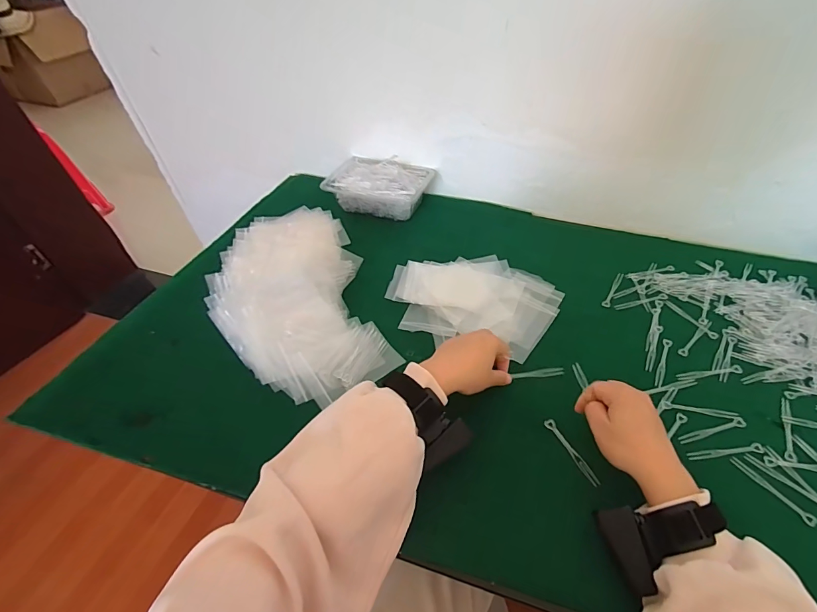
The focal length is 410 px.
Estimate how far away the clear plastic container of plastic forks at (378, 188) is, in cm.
75.2
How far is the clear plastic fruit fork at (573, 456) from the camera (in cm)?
45.1
